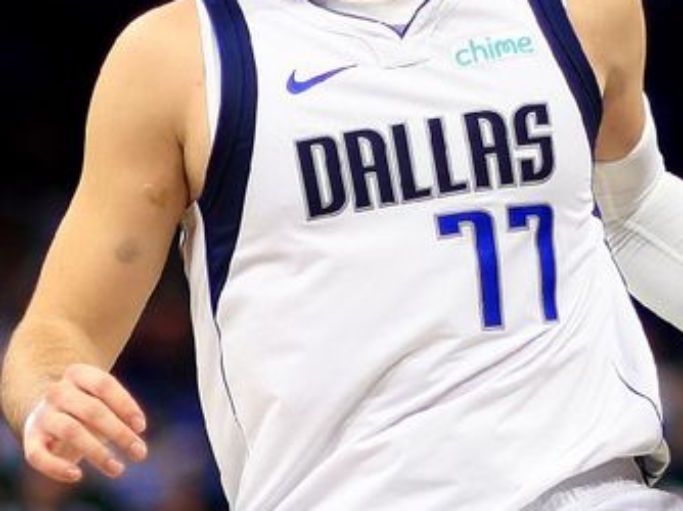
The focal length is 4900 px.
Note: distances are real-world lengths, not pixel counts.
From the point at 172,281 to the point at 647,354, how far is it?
1933 cm

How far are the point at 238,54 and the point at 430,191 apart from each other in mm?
369

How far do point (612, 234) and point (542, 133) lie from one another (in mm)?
1042

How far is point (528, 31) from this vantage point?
7.95 meters

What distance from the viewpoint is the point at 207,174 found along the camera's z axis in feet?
24.8

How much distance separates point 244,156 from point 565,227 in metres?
0.58

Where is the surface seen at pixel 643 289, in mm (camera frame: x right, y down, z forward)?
(541, 61, 8786)

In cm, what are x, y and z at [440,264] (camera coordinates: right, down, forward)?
(15, 1, 755)

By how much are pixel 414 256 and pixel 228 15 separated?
0.53 metres

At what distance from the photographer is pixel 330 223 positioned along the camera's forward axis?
754 centimetres

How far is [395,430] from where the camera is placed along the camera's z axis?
7.41 metres

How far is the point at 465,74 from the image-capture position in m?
7.81

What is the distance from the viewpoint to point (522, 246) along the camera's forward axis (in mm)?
7675

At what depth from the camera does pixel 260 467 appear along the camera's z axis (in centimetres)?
757

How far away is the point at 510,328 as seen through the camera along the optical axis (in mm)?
7567

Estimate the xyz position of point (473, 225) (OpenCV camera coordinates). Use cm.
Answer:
(20, -5, 761)

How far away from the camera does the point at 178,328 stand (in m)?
26.5

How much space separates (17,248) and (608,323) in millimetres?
19798
